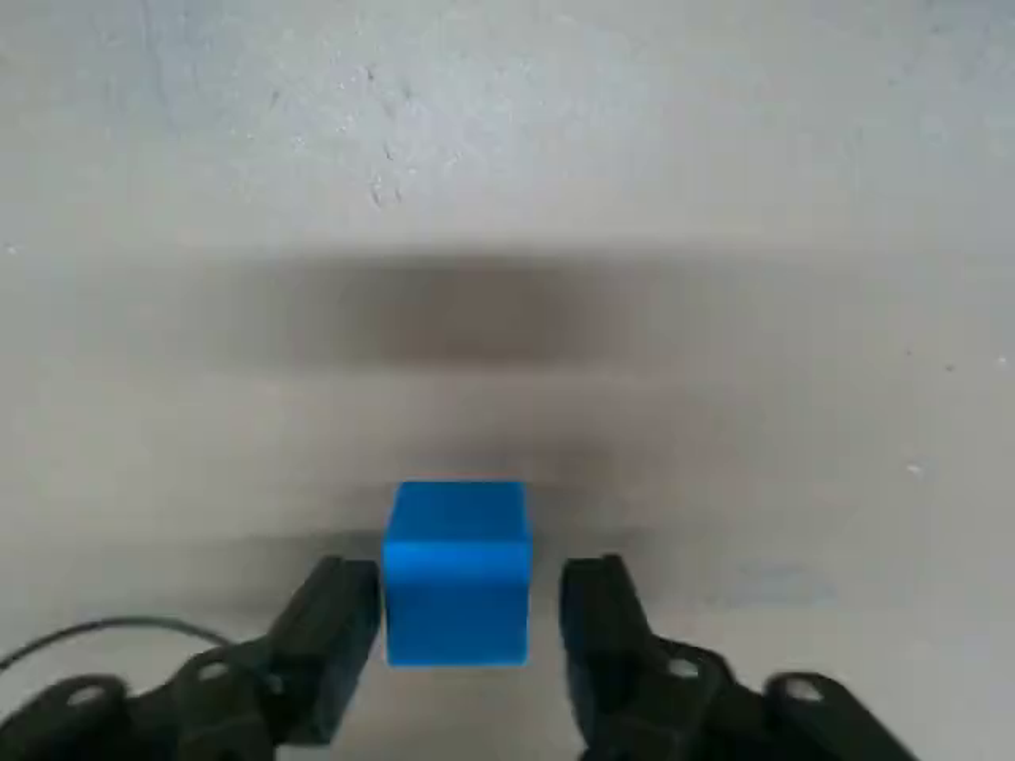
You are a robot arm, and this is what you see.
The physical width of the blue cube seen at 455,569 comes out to 3 cm.
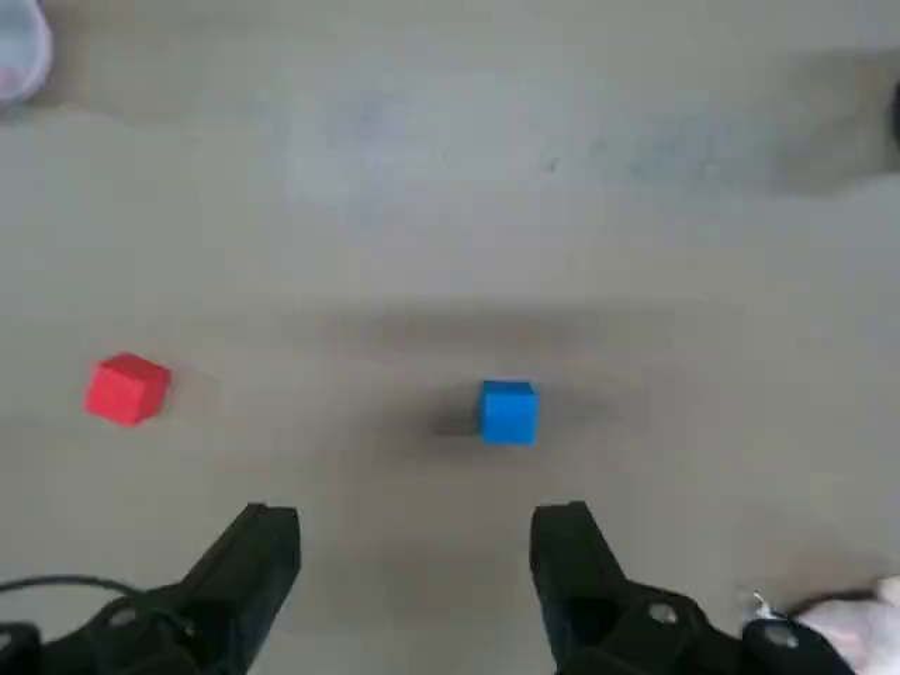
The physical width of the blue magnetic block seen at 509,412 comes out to 4 cm.
